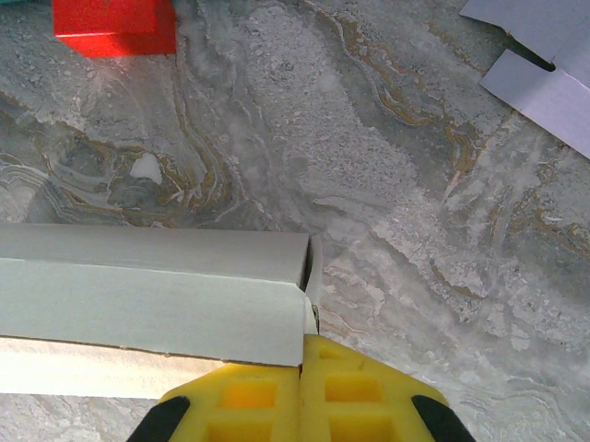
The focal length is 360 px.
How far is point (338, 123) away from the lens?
0.732 feet

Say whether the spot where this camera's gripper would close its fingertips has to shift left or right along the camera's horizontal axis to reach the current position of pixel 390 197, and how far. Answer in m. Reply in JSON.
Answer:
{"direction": "right", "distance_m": 0.057}

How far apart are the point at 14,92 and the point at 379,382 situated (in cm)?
28.7

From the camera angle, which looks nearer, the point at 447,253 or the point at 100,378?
the point at 100,378

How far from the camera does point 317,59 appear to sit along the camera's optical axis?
0.732 ft

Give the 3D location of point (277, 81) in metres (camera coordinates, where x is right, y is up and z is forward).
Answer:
(-0.011, 0.088, 0.225)

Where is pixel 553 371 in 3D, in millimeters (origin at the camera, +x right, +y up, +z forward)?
(158, -92, 218)

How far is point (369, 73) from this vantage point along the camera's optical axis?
0.221 metres

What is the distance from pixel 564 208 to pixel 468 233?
5.9cm

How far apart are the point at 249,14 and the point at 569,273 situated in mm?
254

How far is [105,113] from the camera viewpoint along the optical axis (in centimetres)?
23.2

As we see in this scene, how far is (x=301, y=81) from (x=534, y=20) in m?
0.135

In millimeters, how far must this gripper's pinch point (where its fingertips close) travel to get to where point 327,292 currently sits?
134

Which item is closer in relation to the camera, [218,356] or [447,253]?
[218,356]

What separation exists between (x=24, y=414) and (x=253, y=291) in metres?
0.260

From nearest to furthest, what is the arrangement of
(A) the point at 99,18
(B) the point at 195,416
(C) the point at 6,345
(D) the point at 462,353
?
1. (B) the point at 195,416
2. (C) the point at 6,345
3. (A) the point at 99,18
4. (D) the point at 462,353

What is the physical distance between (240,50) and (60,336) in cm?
19.6

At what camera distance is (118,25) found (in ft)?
0.654

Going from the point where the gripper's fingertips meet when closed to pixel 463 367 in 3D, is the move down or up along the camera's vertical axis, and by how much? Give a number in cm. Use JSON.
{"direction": "down", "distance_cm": 5.6}

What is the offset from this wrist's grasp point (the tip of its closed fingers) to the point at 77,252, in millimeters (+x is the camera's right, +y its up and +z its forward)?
(-67, 26, 14)

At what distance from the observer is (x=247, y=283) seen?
85 mm

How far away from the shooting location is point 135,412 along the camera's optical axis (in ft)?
0.772

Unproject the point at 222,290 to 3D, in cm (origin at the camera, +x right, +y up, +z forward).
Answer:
(-1.7, -1.6, 8.5)

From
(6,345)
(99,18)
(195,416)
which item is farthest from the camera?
(99,18)

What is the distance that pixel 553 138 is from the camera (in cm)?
21.5

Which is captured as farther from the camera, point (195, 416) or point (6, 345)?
point (6, 345)

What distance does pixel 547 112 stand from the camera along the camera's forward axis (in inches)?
8.22
